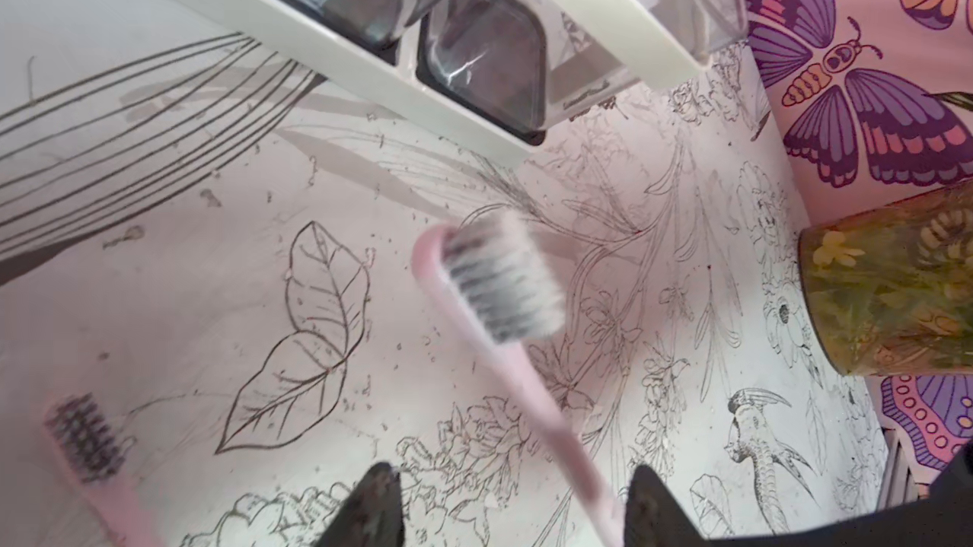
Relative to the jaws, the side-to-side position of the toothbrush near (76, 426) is 3.8in left.
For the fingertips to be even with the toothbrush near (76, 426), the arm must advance 0.7in.
